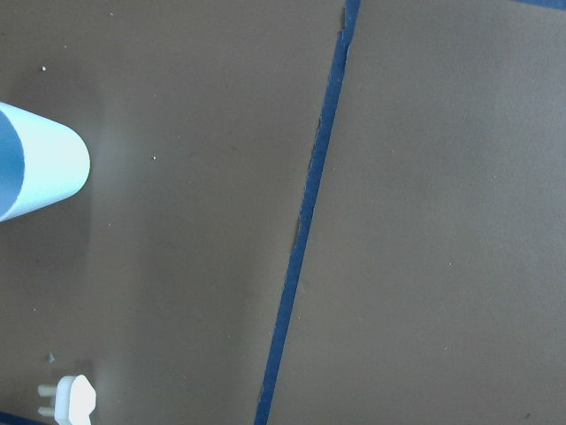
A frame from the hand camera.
Distance, the point at (269,317) to the point at (425,152)? (in centimetres)
16.6 cm
Is the white plug in excess of 20 cm from the lens?
yes
